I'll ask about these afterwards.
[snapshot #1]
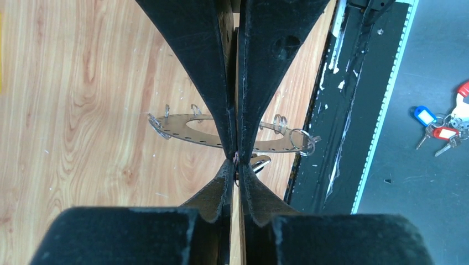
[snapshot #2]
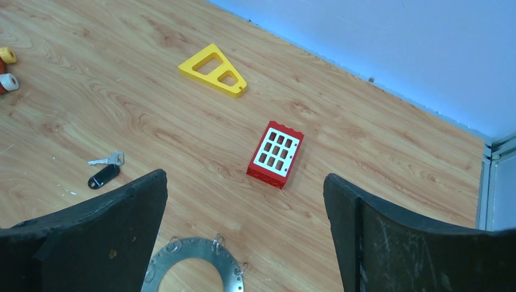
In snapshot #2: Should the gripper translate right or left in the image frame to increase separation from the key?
right
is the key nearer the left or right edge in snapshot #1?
right
